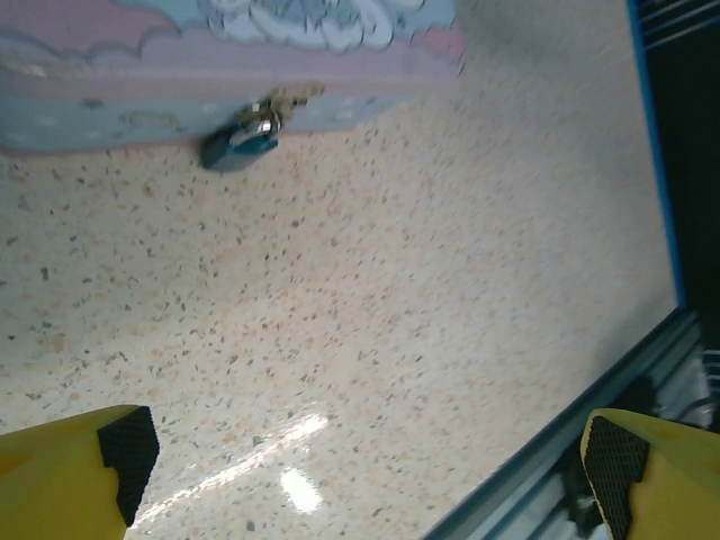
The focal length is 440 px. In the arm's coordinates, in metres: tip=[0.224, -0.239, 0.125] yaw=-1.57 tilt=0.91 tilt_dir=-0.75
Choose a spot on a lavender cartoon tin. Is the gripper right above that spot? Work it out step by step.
Lavender cartoon tin: pixel (169, 68)
Spot straight below the gripper: (186, 383)
Offset right in the image ≈ -0.035 m
Offset up in the image ≈ 0.086 m
Image right, in the arm's axes = (cos(yaw), sin(yaw)) = (cos(-1.57), sin(-1.57)) = (0.001, -1.000)
Image up, in the arm's axes = (-sin(yaw), cos(yaw)) = (1.000, 0.001)
Move = offset right · image right + offset up · image up = -0.035 · (0.001, -1.000) + 0.086 · (1.000, 0.001) = (0.086, 0.035) m
New position = tip + move = (0.224, -0.239) + (0.086, 0.035) = (0.310, -0.204) m
Length of the move = √(0.086² + 0.035²) = 0.093 m
Lined up (within 0.02 m)? 0.093 ≥ 0.02, so no
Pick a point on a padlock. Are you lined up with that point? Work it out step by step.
Padlock: pixel (240, 141)
Spot straight below the gripper: (186, 383)
Offset right in the image ≈ 0.003 m
Offset up in the image ≈ 0.093 m
Image right, in the arm's axes = (cos(yaw), sin(yaw)) = (cos(-1.57), sin(-1.57)) = (0.001, -1.000)
Image up, in the arm's axes = (-sin(yaw), cos(yaw)) = (1.000, 0.001)
Move = offset right · image right + offset up · image up = 0.003 · (0.001, -1.000) + 0.093 · (1.000, 0.001) = (0.093, -0.003) m
New position = tip + move = (0.224, -0.239) + (0.093, -0.003) = (0.317, -0.242) m
Length of the move = √(0.093² + (-0.003)²) = 0.093 m
Lined up (within 0.02 m)? 0.093 ≥ 0.02, so no
